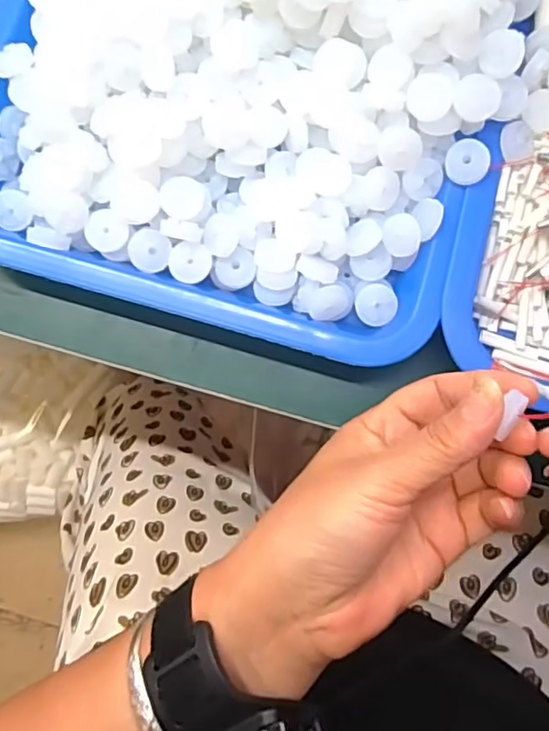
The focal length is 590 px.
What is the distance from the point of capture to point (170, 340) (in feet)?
1.040

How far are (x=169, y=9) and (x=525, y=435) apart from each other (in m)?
0.251

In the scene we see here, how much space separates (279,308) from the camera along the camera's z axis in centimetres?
30.3

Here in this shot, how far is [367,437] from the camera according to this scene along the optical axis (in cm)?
25.2

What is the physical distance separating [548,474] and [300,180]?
17.9 cm

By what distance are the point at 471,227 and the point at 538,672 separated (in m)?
0.331

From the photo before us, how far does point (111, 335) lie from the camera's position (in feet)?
1.056

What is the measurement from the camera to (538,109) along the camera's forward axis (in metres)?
0.286

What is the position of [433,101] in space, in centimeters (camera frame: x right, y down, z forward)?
(7.4, -12.4, 26.6)

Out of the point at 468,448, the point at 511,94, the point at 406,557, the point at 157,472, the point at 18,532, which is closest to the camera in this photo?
the point at 468,448

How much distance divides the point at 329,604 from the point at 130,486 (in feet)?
1.170

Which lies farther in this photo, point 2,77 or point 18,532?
point 18,532

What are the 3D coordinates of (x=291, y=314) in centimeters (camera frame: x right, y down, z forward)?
(0.9, -2.7, 30.5)

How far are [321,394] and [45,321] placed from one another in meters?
0.153

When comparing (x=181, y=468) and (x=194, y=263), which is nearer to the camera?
(x=194, y=263)

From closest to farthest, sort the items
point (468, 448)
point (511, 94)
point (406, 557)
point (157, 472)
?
point (468, 448)
point (406, 557)
point (511, 94)
point (157, 472)

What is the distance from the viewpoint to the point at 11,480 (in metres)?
0.874

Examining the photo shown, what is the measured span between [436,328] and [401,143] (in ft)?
0.295

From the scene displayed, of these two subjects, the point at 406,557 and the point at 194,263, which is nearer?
the point at 406,557

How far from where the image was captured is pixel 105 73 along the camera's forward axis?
0.914 feet

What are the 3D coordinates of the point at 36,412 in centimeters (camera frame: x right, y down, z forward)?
(-34.2, 6.6, 86.3)

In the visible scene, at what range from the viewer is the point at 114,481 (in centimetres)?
55.8

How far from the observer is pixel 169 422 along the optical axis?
61.9 cm
